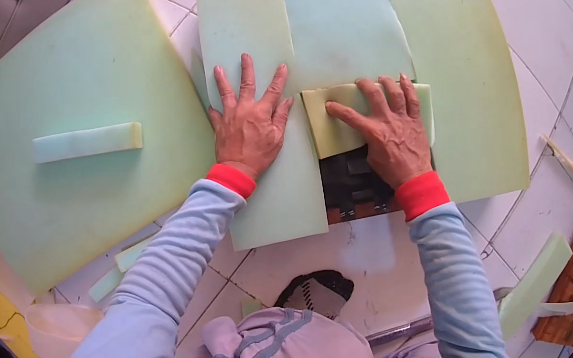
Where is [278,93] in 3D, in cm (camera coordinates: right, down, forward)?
(-1.1, -12.3, 41.0)

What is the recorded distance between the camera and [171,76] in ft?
1.68

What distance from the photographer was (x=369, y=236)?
0.54m

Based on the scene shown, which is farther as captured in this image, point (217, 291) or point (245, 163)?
point (217, 291)

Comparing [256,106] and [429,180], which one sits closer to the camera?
[429,180]

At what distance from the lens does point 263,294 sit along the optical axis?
0.55 metres

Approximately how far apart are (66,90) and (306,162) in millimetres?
524

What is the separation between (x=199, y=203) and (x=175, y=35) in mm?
395

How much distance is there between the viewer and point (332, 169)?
0.47 meters

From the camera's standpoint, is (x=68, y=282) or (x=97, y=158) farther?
(x=68, y=282)

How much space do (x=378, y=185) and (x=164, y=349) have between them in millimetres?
385

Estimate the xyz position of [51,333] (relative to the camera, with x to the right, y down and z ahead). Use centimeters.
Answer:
(-69.9, 43.7, 56.8)

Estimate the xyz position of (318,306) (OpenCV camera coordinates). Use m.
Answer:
(0.061, 0.235, 0.509)

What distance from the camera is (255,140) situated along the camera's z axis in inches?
15.17

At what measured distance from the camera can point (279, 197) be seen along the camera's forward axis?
428mm

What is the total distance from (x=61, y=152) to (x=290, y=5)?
502 mm

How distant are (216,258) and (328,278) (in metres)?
0.23

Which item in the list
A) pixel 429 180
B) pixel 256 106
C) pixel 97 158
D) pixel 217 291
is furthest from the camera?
pixel 217 291

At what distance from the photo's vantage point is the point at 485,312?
0.26 m

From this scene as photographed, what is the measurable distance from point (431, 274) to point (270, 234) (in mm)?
235

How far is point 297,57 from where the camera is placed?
42.2 centimetres

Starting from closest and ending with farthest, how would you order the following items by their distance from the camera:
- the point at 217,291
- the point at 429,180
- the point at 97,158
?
the point at 429,180
the point at 97,158
the point at 217,291

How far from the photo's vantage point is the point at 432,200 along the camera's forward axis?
0.34 m
